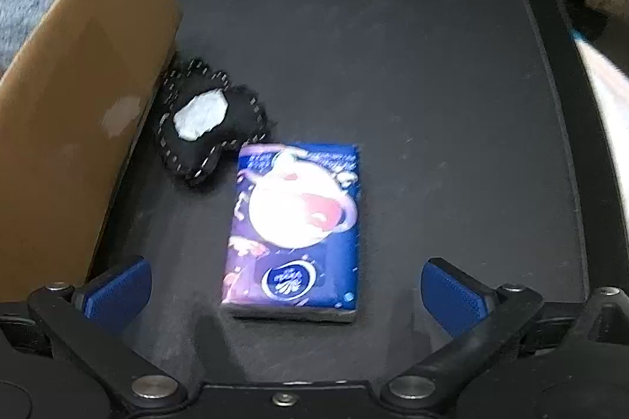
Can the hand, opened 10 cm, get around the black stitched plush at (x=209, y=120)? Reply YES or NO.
YES
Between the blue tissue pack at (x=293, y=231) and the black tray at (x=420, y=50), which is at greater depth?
black tray
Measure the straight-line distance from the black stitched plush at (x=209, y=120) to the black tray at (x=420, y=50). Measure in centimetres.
12.6
